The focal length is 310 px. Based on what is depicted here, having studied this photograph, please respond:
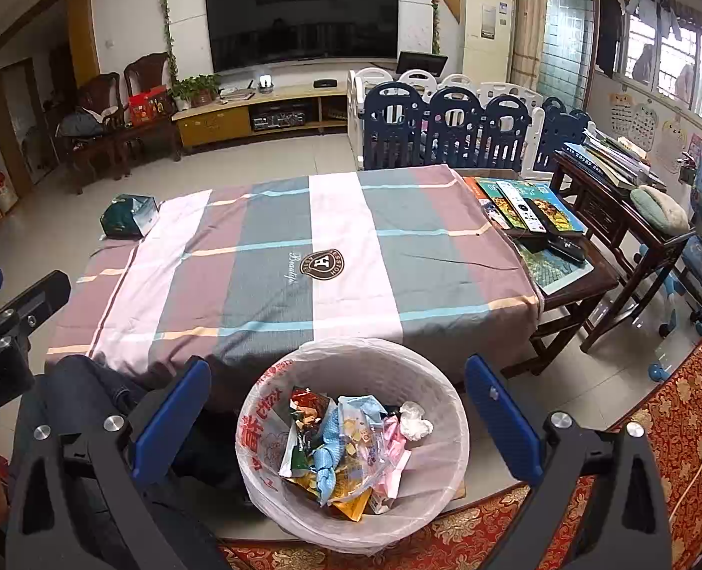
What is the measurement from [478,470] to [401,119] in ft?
5.57

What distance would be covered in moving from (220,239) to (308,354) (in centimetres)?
34.8

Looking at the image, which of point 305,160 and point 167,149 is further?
point 167,149

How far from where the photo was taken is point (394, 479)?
0.34 m

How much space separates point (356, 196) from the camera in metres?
0.72

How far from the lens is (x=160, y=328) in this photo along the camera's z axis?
1.439 ft

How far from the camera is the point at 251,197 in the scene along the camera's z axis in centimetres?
72.0

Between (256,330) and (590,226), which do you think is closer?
(256,330)

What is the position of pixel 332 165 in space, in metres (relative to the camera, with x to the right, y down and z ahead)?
(-0.120, -0.802, 1.951)

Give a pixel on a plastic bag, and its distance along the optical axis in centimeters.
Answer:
(444, 395), 36.9 centimeters

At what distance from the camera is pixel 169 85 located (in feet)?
6.64

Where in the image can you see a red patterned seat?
(642, 412)

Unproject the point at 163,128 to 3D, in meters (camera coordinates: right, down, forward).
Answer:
(-1.555, -1.285, 1.951)

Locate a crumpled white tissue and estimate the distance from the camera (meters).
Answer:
[414, 420], 0.402 meters

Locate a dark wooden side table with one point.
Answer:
(605,216)

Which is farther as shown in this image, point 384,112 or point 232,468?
point 384,112

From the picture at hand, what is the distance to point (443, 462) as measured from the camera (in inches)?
12.67

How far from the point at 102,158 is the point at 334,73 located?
2.48 m

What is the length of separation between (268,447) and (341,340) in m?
0.18

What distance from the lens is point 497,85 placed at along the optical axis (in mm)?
2016

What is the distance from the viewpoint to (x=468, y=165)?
1.78 m
